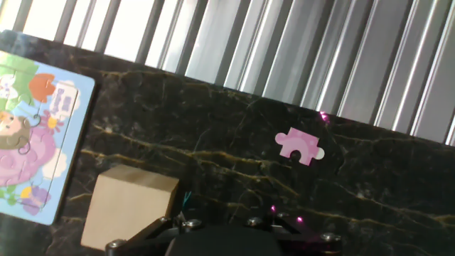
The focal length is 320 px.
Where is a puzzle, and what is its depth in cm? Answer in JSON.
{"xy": [45, 92], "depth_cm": 30.8}
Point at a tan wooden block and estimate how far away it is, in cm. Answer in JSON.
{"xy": [135, 191], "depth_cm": 25.8}
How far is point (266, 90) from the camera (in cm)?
32.4
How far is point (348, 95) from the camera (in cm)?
32.8
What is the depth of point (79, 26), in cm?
31.5
